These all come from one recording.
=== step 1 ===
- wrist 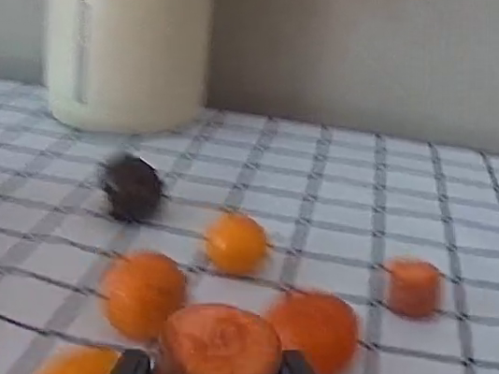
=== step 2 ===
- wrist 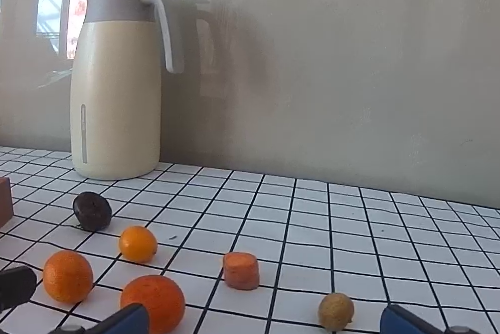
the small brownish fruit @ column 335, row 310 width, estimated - 2.6 cm
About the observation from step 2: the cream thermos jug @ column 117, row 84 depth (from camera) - 43.3 cm
